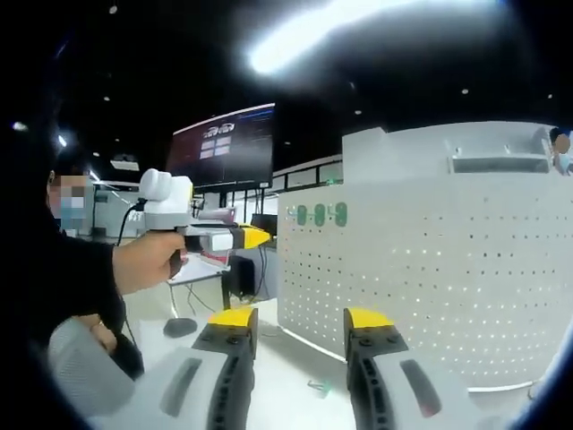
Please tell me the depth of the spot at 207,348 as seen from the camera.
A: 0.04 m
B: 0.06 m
B
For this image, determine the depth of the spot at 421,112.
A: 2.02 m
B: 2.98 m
A
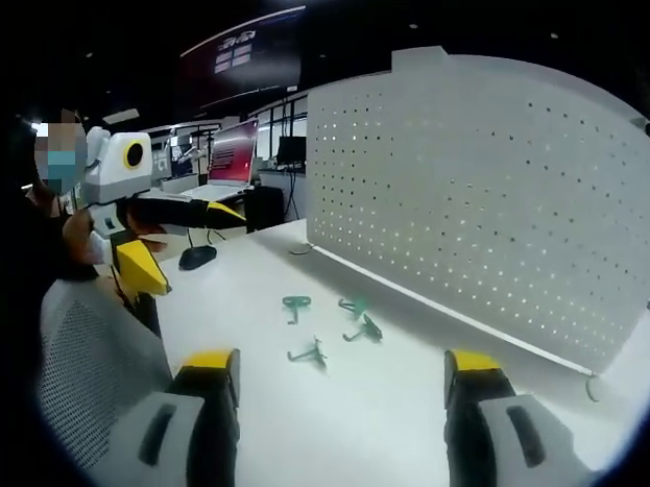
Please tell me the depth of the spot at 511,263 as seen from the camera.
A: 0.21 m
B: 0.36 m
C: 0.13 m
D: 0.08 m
A
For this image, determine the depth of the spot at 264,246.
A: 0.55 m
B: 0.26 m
A
